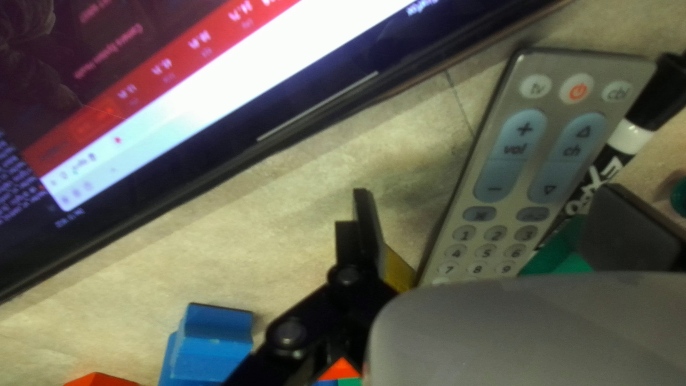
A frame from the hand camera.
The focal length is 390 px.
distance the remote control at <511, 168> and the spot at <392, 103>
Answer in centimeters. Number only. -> 5.4
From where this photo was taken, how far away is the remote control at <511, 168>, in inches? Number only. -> 5.9
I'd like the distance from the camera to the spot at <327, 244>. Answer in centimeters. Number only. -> 20.2
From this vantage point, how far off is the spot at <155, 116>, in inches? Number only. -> 4.9
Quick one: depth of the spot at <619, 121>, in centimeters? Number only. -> 14.0
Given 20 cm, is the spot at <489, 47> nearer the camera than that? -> yes
